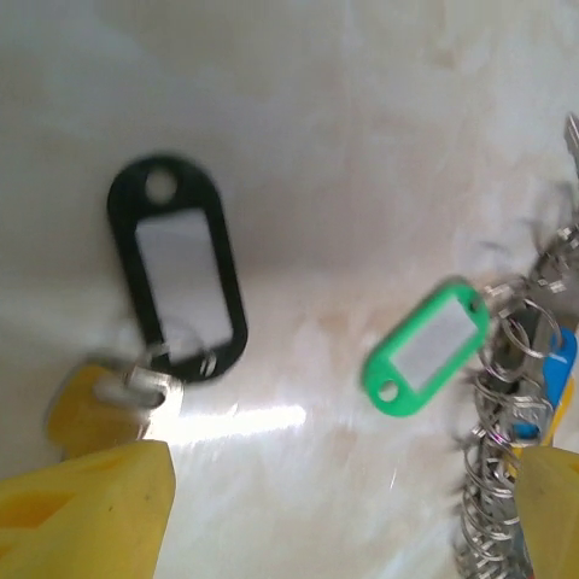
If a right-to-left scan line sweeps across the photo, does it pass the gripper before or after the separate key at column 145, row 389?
Before.
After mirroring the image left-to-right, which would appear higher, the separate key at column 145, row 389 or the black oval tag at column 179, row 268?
The black oval tag.
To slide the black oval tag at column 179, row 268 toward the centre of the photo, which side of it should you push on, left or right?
Left.
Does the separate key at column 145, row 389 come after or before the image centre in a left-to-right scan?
Before.
